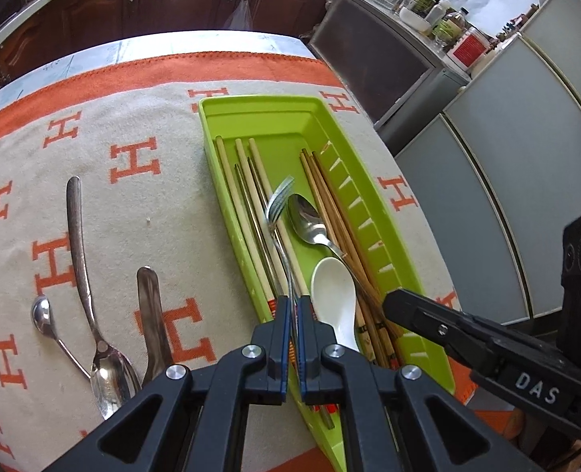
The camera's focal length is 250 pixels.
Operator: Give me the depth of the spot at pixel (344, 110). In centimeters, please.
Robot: Maybe 29.7 cm.
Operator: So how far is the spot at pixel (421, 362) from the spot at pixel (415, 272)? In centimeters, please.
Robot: My estimate is 8.2 cm.
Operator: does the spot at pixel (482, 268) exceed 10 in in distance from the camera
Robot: Yep
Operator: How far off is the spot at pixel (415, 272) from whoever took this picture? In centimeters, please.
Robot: About 16.8 cm from the camera.
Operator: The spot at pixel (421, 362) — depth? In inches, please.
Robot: I'd estimate 6.6 in.
